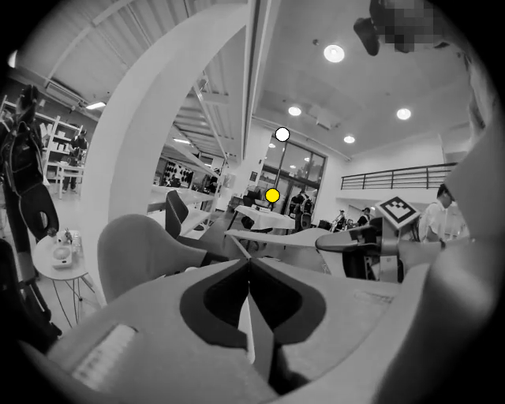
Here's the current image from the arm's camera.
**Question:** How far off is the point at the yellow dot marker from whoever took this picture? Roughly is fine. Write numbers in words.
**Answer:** five hundred ninety-three centimetres

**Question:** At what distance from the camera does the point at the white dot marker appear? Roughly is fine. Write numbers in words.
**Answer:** five hundred fifty-five centimetres

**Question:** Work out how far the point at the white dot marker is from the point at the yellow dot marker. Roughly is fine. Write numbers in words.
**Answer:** three hundred twenty-one centimetres

